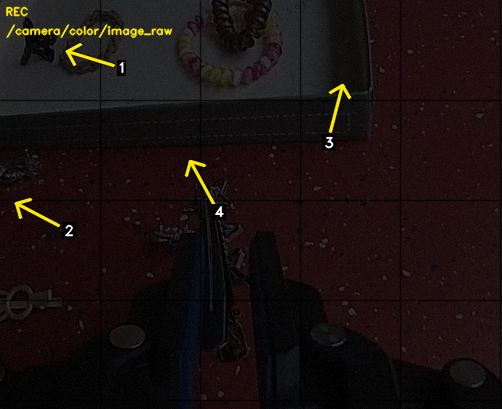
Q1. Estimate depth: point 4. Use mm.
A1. 246

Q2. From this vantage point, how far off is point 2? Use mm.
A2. 254

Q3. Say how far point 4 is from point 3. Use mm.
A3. 94

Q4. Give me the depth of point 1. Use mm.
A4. 301

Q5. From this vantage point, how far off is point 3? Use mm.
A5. 246

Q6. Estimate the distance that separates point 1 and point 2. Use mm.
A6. 121

